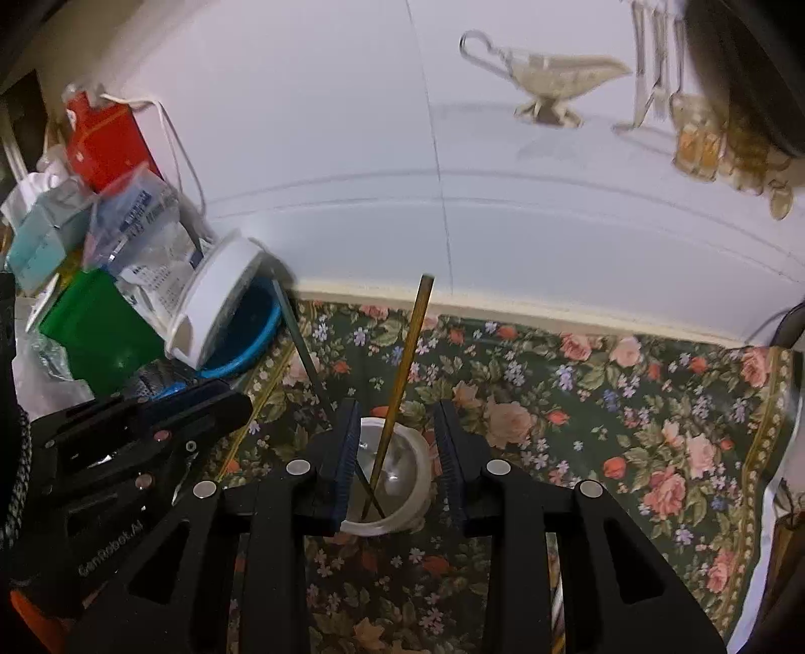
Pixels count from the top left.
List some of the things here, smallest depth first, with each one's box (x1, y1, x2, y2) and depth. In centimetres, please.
1. white plastic bowl: [341, 417, 432, 537], 21.8 cm
2. white plastic bowl: [165, 230, 266, 370], 28.6 cm

